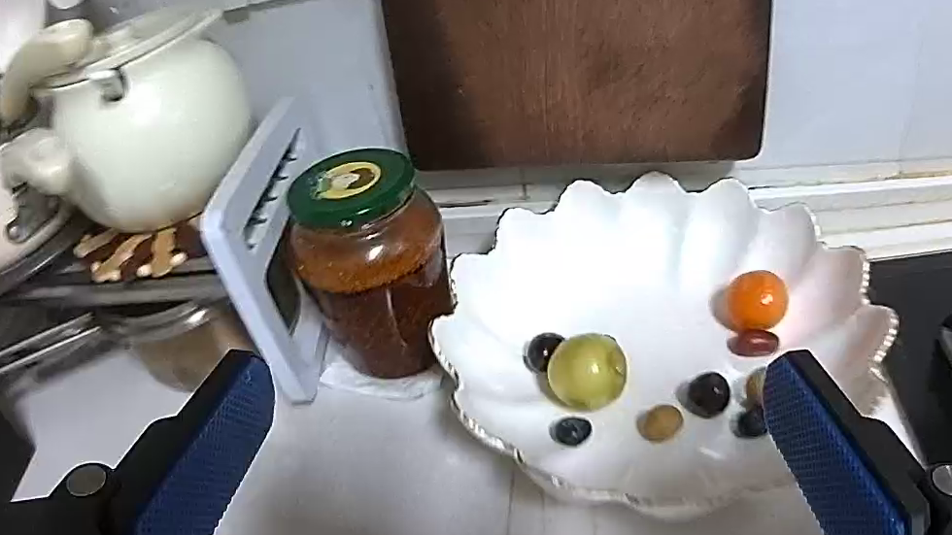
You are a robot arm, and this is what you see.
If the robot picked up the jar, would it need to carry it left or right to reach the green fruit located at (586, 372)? right
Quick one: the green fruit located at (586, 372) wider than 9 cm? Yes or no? no
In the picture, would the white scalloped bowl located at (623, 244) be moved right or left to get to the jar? left
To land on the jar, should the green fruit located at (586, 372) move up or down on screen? up
